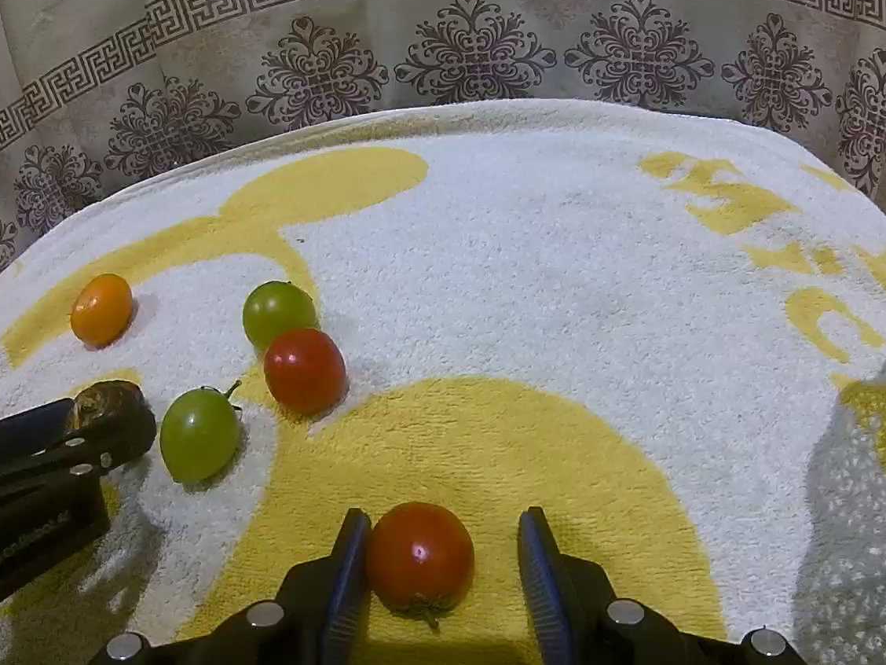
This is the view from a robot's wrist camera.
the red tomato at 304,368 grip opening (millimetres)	27
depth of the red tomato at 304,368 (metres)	0.153
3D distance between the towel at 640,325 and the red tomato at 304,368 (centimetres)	11.8
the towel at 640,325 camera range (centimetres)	16.3
